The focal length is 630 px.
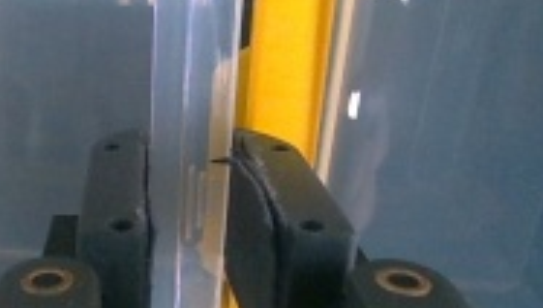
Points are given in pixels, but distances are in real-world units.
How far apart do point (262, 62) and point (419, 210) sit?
12.5 centimetres

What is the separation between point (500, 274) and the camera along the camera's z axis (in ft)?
0.68

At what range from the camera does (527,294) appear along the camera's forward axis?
0.21m

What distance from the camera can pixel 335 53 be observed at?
10.3 cm

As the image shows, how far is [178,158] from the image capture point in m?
0.09

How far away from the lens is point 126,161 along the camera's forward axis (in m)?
0.09

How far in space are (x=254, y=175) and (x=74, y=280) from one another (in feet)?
0.09

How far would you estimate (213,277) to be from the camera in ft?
0.31

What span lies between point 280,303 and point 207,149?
0.92 inches

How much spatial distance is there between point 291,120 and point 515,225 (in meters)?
0.14

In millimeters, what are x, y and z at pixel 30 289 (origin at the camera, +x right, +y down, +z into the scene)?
(-27, 15, 66)

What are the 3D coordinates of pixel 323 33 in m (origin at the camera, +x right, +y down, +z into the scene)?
(0.007, -0.018, 0.100)

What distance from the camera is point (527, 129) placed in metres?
0.20

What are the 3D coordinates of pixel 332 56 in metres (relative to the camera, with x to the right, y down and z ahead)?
(0.009, -0.015, 0.103)

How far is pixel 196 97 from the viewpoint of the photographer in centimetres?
8.5

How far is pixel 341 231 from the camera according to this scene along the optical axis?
0.07 metres

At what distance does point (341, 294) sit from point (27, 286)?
0.04 meters
